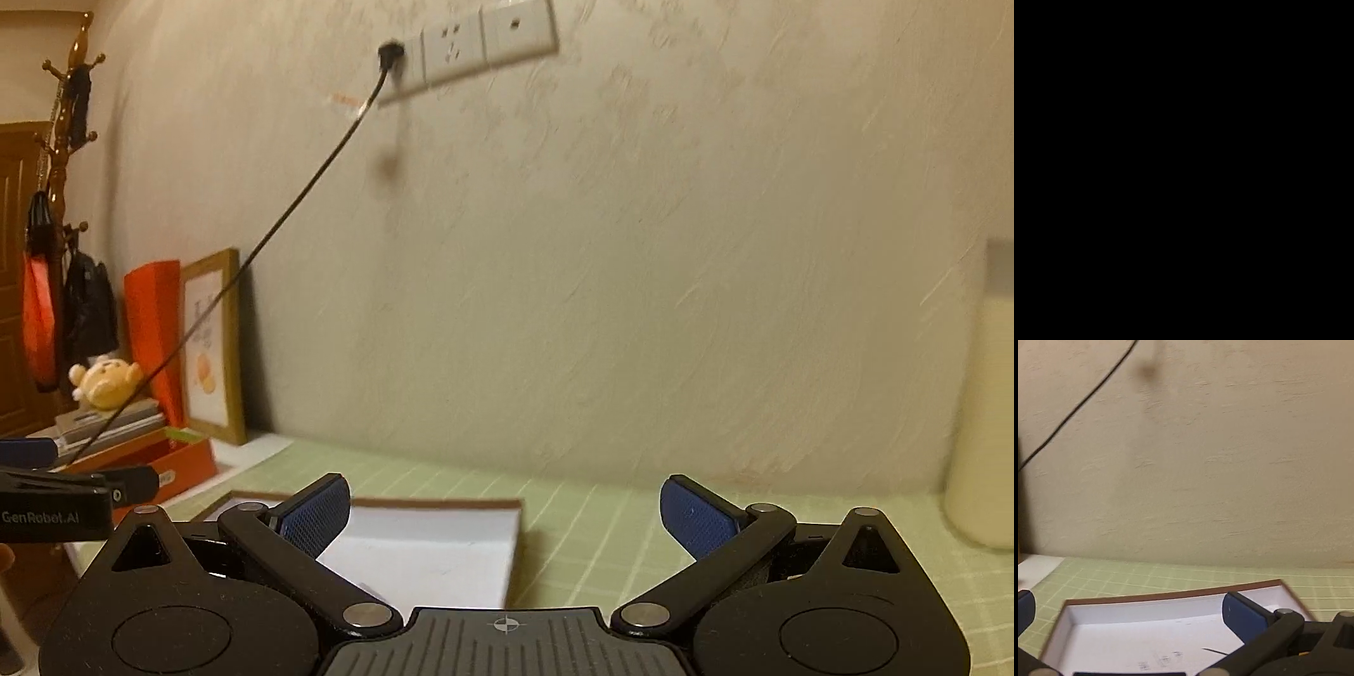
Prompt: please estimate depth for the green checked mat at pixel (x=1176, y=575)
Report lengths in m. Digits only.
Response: 0.528

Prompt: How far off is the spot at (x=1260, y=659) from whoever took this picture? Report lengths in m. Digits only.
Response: 0.068

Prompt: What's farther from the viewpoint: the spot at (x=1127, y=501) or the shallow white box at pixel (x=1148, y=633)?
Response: spot at (x=1127, y=501)

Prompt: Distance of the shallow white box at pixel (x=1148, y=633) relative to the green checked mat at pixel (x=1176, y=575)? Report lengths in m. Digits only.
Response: 0.169

